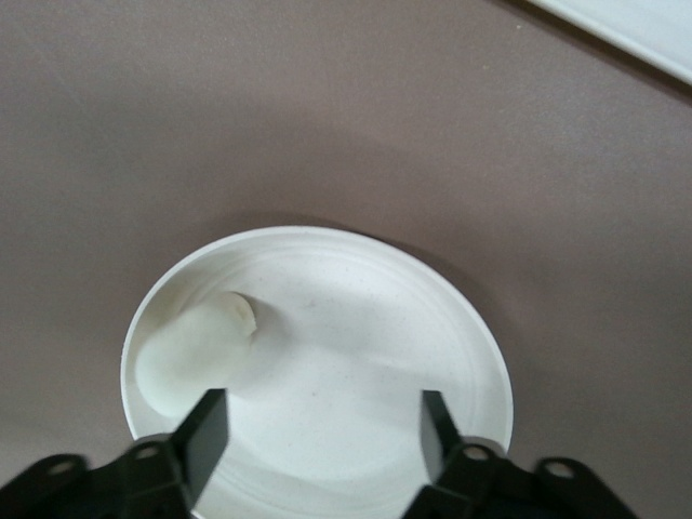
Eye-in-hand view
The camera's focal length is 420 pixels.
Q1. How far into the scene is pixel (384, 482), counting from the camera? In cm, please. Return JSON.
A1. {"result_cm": 24.3}

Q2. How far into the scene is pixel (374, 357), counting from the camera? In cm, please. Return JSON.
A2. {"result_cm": 21.8}

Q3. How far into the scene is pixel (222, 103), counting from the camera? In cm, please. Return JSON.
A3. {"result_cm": 19.2}

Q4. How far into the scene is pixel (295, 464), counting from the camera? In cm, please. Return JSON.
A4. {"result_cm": 24.7}

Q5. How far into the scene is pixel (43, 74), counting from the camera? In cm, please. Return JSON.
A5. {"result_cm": 19.7}

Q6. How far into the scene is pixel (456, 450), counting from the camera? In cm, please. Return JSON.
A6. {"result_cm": 11.4}

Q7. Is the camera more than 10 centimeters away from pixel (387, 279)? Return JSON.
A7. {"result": true}

